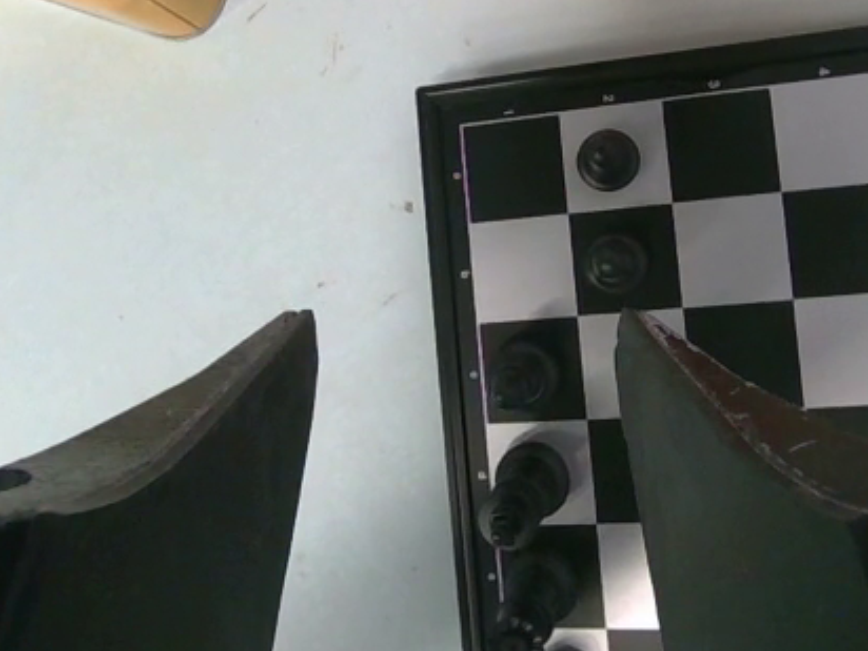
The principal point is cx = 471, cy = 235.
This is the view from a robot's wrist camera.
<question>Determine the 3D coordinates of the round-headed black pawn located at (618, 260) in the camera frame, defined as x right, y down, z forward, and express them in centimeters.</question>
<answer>4.9, 0.9, 27.5</answer>
